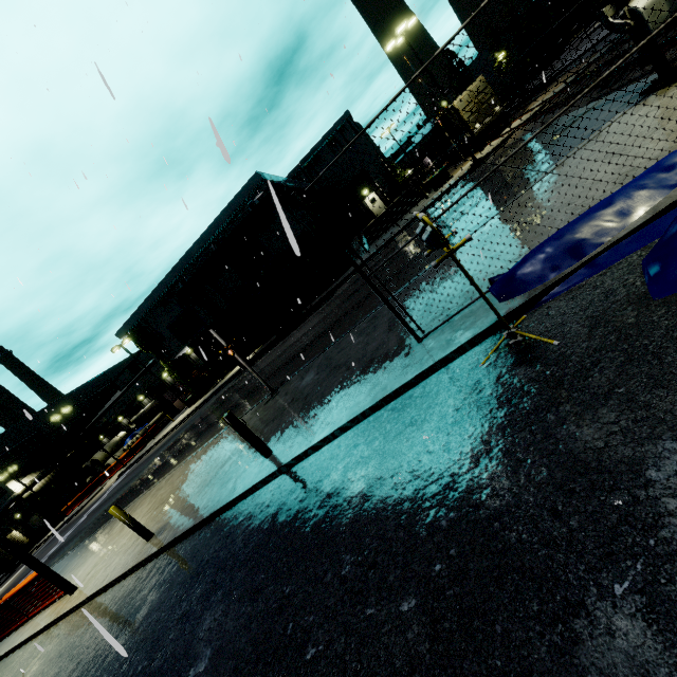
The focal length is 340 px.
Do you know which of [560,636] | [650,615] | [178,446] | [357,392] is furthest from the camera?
[178,446]

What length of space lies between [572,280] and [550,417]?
2.10m

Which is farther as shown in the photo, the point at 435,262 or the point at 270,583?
the point at 270,583

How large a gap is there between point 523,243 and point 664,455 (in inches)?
181

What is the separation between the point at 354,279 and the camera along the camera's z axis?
22.2 metres

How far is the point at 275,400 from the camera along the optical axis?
33.2ft

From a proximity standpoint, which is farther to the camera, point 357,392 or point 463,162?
point 463,162

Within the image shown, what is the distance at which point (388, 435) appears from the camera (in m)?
4.46

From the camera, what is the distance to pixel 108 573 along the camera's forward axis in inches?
333

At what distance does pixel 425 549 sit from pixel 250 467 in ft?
16.6

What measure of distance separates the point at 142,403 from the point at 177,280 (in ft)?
89.3

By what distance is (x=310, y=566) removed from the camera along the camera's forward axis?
3570 millimetres

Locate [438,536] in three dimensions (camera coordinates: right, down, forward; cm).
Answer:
(81, 161, 275)

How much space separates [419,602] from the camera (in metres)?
2.44

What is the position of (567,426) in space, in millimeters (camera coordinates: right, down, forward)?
(1816, 700, 2684)

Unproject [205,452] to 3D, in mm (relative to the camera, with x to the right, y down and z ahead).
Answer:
(-4568, 3913, 11648)

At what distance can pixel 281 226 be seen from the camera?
96.2ft

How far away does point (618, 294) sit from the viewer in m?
3.43

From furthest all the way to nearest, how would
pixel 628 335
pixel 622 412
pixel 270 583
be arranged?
pixel 270 583
pixel 628 335
pixel 622 412

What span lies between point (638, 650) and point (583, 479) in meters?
0.92

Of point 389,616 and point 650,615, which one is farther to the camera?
point 389,616

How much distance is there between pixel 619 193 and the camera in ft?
13.9

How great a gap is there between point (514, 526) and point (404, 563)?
3.15 feet
